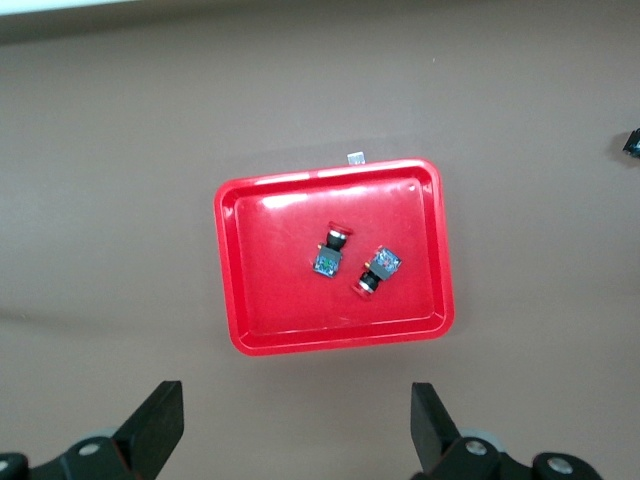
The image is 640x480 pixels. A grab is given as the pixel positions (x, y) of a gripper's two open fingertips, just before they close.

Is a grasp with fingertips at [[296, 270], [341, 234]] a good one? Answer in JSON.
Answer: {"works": false, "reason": "finger_hits_object"}

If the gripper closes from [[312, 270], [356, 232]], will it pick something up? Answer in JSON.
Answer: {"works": true}

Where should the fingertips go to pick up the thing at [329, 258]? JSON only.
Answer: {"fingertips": [[313, 241], [349, 254]]}

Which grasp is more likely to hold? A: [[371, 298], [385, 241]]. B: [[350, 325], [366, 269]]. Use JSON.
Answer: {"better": "A", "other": "finger_hits_object"}

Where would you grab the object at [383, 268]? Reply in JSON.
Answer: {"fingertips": [[362, 256], [388, 282]]}

